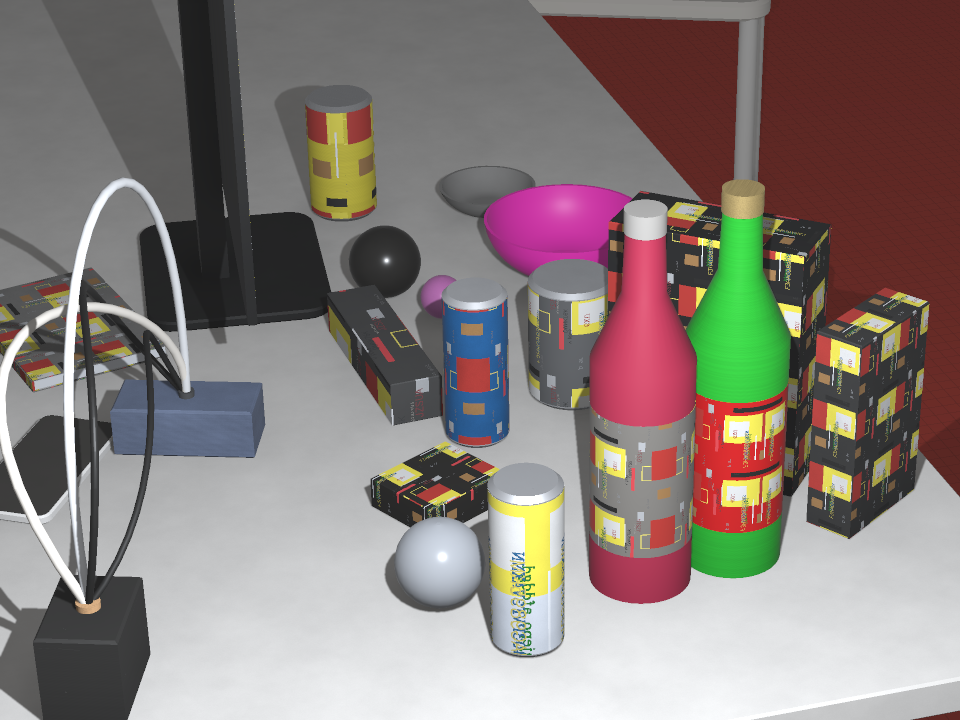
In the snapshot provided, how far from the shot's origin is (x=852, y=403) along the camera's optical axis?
5.627 feet

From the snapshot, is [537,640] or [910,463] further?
[910,463]

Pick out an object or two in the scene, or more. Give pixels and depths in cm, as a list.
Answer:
- can (476, 362): 185.8 cm

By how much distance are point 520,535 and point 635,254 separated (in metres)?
0.209

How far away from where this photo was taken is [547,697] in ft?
5.249

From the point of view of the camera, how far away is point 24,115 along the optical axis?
8.383 ft

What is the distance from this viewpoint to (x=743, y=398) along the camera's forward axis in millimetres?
1652

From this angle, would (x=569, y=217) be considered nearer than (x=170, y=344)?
No

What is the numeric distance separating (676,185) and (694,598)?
743 mm

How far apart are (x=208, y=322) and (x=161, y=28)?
80.1 cm

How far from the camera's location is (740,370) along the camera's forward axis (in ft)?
5.384

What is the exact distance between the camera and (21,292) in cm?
214.3

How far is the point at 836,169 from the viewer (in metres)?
3.992

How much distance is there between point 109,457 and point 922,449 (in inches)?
61.12

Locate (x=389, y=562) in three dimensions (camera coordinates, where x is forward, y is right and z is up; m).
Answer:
(1.753, -0.069, -0.153)

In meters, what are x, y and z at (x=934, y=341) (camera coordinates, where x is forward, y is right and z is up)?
(3.431, 0.674, 0.027)

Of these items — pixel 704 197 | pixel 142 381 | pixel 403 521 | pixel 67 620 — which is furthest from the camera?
pixel 704 197

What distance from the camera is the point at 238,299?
6.973 feet
